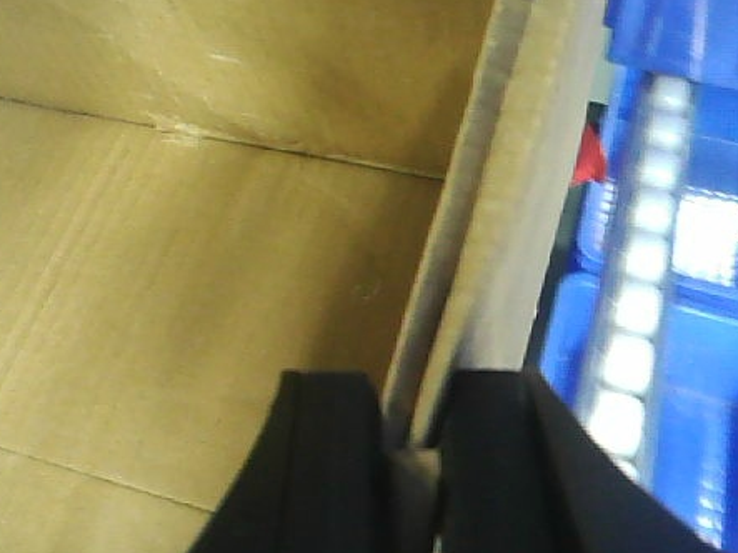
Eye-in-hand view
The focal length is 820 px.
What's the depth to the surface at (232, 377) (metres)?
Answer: 0.312 metres
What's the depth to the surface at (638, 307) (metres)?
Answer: 0.472 metres
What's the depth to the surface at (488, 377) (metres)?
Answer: 0.110 metres
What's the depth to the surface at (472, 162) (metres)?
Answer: 0.118 metres
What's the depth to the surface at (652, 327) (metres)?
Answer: 0.465 metres
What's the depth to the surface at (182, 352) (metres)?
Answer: 0.315 metres
